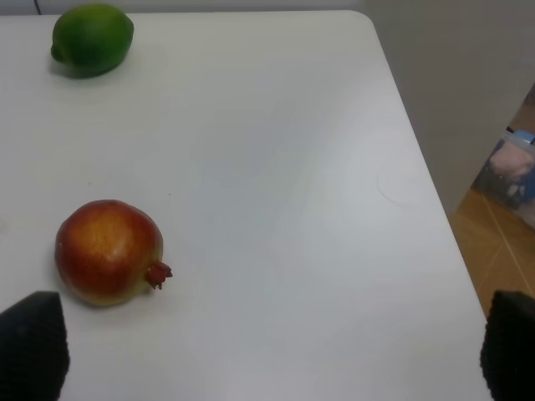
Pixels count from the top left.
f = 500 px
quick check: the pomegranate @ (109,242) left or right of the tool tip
The answer is left.
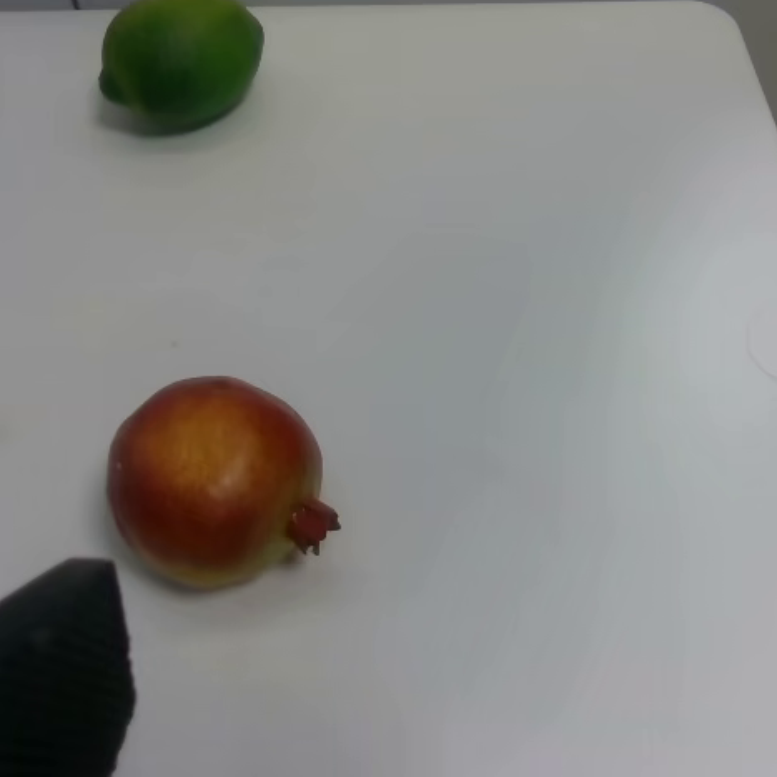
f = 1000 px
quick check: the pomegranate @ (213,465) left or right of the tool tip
The answer is left.
